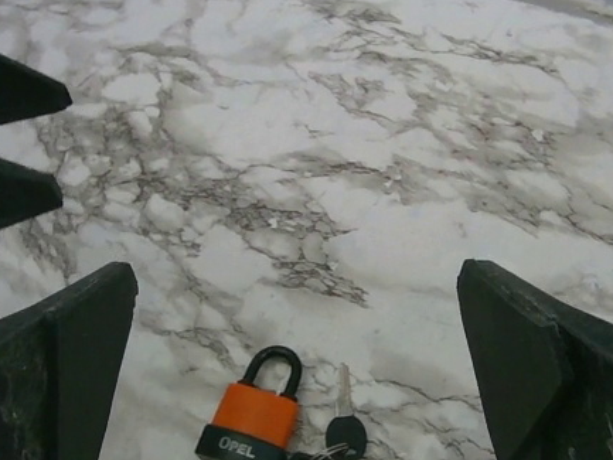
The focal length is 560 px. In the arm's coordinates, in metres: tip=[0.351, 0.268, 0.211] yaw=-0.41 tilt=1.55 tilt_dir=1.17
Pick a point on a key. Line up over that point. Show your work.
Key: at (346, 429)
Where the gripper would land: (347, 452)
Gap right in the picture: about -0.001 m
Gap up in the picture: about 0.012 m
Picture right, in the arm's axes = (cos(yaw), sin(yaw)) = (cos(-0.41), sin(-0.41)) = (0.917, -0.399)
Picture up, in the arm's axes = (-sin(yaw), cos(yaw)) = (0.399, 0.917)
Move = gap right * picture right + gap up * picture up = -0.001 * (0.917, -0.399) + 0.012 * (0.399, 0.917) = (0.004, 0.011) m
Goal = tip + move = (0.351, 0.268) + (0.004, 0.011) = (0.355, 0.279) m
Distance to move = sqrt(0.004^2 + 0.011^2) = 0.012 m
Lined up to begin with (within 0.02 m)? 0.012 < 0.02, so yes
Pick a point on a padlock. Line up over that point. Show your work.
Padlock: at (245, 439)
Where the gripper would land: (347, 452)
Gap right in the picture: about -0.052 m
Gap up in the picture: about 0.004 m
Picture right, in the arm's axes = (cos(yaw), sin(yaw)) = (cos(-0.41), sin(-0.41)) = (0.917, -0.399)
Picture up, in the arm's axes = (-sin(yaw), cos(yaw)) = (0.399, 0.917)
Move = gap right * picture right + gap up * picture up = -0.052 * (0.917, -0.399) + 0.004 * (0.399, 0.917) = (-0.046, 0.024) m
Goal = tip + move = (0.351, 0.268) + (-0.046, 0.024) = (0.305, 0.292) m
Distance to move = sqrt((-0.046)^2 + 0.024^2) = 0.052 m
Lined up to begin with (within 0.02 m)? 0.052 >= 0.02, so no
